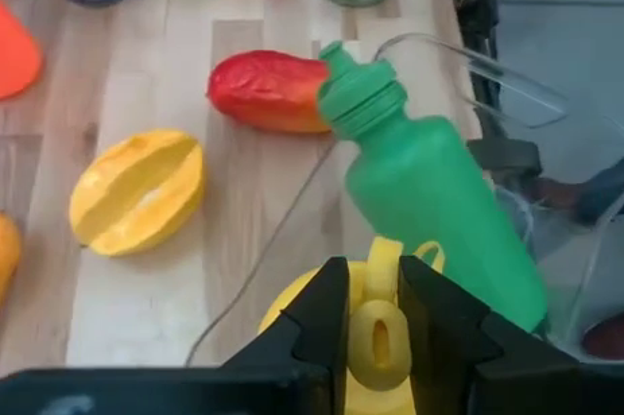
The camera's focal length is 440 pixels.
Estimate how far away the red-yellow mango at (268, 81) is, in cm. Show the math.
Actual size ≈ 6.2 cm
Edges: (268, 50), (268, 131)
Apparent size = 131 - 50 = 81 px
Distance from the camera = focal length × actual size / apparent size = 440 × 6.2 / 81 = 33.7 cm
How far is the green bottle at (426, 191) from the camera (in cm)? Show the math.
Actual size ≈ 7.1 cm
Edges: (371, 226), (476, 161)
Apparent size = √((476 - 371)² + (226 - 161)²) = 123 px
Distance from the camera = focal length × actual size / apparent size = 440 × 7.1 / 123 = 25.4 cm
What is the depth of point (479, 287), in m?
0.243
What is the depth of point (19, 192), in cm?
33.5
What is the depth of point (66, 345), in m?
0.298
